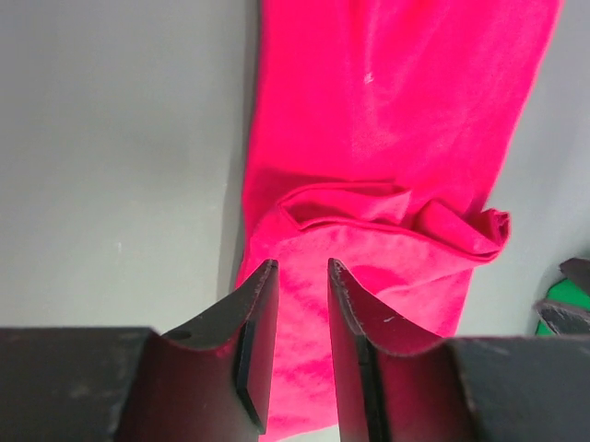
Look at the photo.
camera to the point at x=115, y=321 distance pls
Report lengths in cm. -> 19.3
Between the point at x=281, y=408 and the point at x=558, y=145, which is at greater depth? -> point at x=558, y=145
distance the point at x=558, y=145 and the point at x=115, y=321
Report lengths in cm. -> 37.6
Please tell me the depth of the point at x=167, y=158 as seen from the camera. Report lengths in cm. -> 17.2
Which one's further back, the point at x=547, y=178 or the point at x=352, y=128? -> point at x=547, y=178
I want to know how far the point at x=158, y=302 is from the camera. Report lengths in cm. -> 20.0
